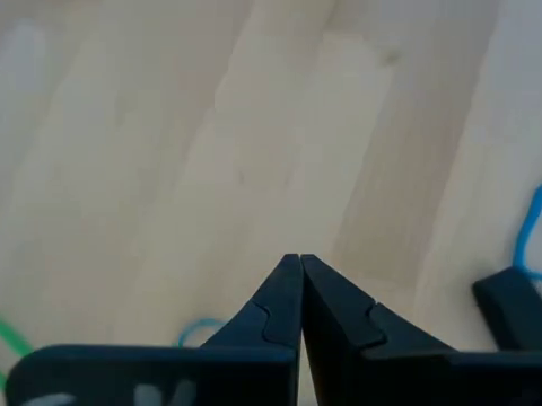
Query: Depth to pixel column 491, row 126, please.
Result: 21cm
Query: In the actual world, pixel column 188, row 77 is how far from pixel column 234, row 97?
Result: 3cm
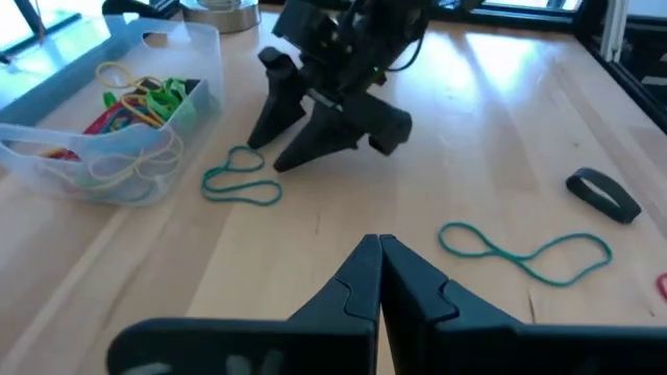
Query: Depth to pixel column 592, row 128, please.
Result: 41cm
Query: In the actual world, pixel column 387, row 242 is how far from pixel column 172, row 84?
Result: 35cm
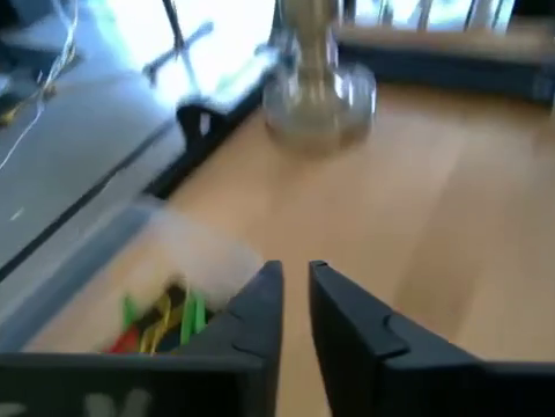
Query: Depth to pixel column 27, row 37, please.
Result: 323cm
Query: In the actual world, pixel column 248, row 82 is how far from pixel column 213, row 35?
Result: 261cm
